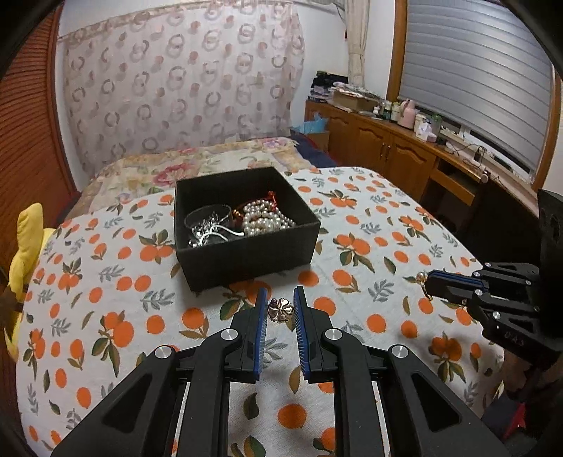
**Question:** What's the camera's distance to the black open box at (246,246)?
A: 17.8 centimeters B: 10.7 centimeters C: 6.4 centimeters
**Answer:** A

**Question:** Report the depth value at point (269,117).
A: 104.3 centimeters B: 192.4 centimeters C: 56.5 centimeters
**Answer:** B

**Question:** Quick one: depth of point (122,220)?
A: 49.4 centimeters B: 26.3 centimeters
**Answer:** B

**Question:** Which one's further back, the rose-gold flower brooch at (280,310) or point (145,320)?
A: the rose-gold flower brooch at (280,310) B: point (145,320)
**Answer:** B

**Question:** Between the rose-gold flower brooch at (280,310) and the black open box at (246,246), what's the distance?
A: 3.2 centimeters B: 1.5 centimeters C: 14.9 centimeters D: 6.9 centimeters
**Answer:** D

